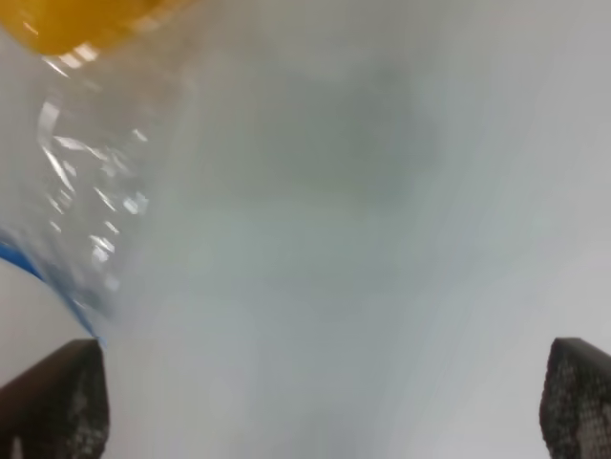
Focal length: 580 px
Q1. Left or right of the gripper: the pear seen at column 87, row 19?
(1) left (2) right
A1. (1)

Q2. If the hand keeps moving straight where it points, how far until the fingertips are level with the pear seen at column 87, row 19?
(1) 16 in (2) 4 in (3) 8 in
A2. (3)

